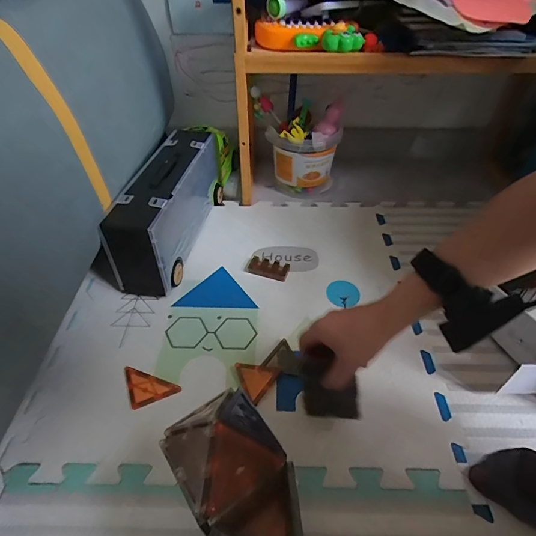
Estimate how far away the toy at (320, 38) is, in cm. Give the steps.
Edge pixels: (255, 40), (382, 43)
Physical span ≈ 23.2 cm
Span in the image = sqrt((382 - 255)^2 + (43 - 40)^2) = 127 px
Focal length ≈ 360 px
Depth = focal length * physical span / span in the image = 360 * 23.2 / 127 = 65.8 cm
